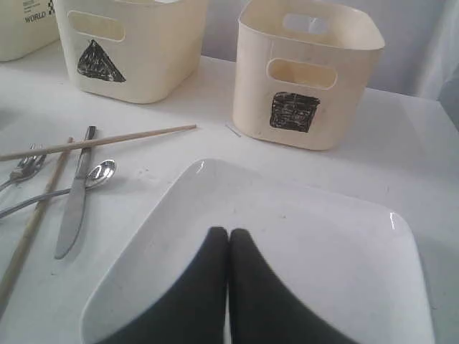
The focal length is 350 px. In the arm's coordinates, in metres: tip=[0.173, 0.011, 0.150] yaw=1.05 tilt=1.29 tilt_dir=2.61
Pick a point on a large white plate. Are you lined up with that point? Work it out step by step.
Large white plate: pixel (301, 251)
Where the gripper would land if lowered straight down: below the image
Error right in the image ≈ 0.082 m
Error up in the image ≈ 0.138 m
Image right, in the arm's axes = (cos(yaw), sin(yaw)) = (cos(1.05), sin(1.05)) = (0.498, 0.867)
Image up, in the arm's axes = (-sin(yaw), cos(yaw)) = (-0.867, 0.498)
Move = error right * image right + error up * image up = 0.082 * (0.498, 0.867) + 0.138 * (-0.867, 0.498) = (-0.079, 0.140) m
Goal = tip + move = (0.173, 0.011) + (-0.079, 0.140) = (0.094, 0.151) m
Length of the move = sqrt((-0.079)^2 + 0.140^2) = 0.161 m
Lined up (within 0.02 m)? 0.161 >= 0.02, so no
